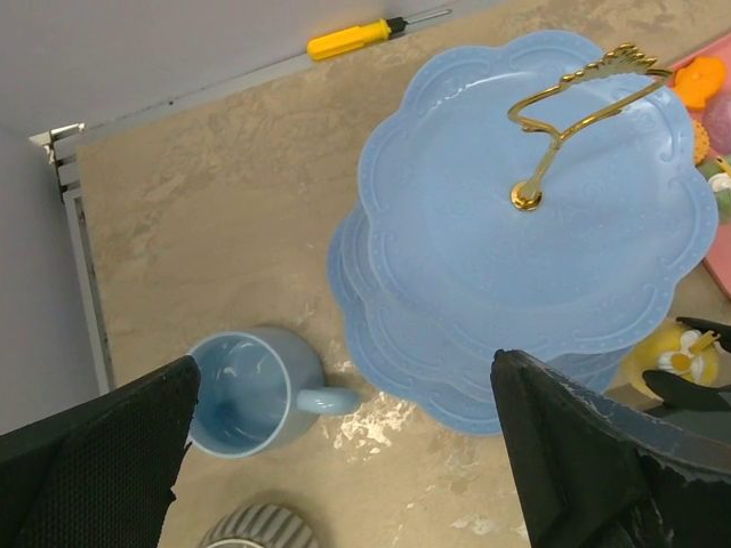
nearest to cam (the spot at pixel 232,335|the spot at pixel 394,222) ... the spot at pixel 394,222
the spot at pixel 544,349 range from camera ... 0.210 metres
the spot at pixel 266,477 range from camera ... 0.427 metres
farthest of the spot at pixel 501,494 and the spot at pixel 687,394 ... the spot at pixel 501,494
viewer distance to the spot at pixel 634,252 ... 0.216 metres
